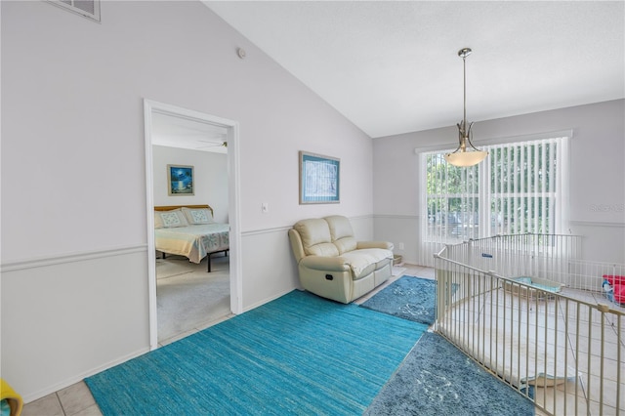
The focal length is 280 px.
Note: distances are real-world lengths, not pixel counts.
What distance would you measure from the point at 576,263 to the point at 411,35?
3.77 m

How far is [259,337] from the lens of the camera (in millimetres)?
2625

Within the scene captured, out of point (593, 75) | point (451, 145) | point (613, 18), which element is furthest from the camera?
point (451, 145)

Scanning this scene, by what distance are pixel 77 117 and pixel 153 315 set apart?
1.70 m

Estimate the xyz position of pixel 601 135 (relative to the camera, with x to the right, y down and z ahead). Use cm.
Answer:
(381, -96, 369)

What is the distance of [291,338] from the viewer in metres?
2.60

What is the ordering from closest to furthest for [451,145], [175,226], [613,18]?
[613,18], [451,145], [175,226]

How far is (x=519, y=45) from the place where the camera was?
275 cm

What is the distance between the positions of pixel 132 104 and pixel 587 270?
568 cm

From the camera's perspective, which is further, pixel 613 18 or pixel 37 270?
pixel 613 18

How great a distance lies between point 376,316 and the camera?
3043 mm

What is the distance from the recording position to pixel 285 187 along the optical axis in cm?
375

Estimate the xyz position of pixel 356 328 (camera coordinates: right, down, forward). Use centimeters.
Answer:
(44, 120, 278)

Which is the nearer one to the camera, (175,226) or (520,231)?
(520,231)

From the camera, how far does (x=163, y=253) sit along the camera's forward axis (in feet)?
20.2

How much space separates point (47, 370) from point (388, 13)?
391 centimetres

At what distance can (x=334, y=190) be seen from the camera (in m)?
4.69

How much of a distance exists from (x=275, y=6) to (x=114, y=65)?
1.55m

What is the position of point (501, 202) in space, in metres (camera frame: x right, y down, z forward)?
(2.95, -0.08, 4.36)

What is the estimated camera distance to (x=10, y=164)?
177 centimetres

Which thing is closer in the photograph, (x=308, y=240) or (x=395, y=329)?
(x=395, y=329)

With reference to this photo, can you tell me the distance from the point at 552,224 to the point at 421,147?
2240mm

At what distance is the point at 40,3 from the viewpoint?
189 centimetres
